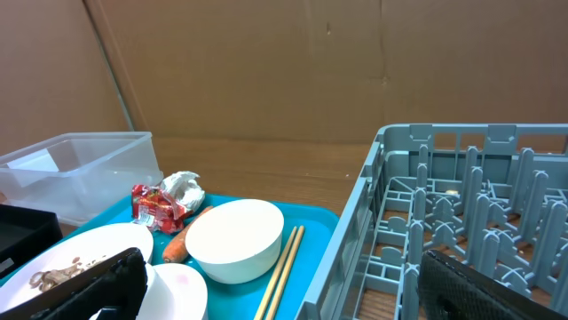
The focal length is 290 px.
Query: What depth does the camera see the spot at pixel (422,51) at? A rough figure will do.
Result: 509 mm.
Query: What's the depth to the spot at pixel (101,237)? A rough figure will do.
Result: 431 mm.
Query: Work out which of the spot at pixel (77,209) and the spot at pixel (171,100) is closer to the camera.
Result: The spot at pixel (77,209).
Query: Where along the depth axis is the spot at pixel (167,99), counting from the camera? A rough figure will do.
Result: 863 mm.
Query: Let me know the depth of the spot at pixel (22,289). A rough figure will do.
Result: 367 mm.
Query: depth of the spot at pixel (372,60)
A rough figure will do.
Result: 552 mm.
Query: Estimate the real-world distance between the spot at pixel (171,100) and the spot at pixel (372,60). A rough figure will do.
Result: 586 mm.
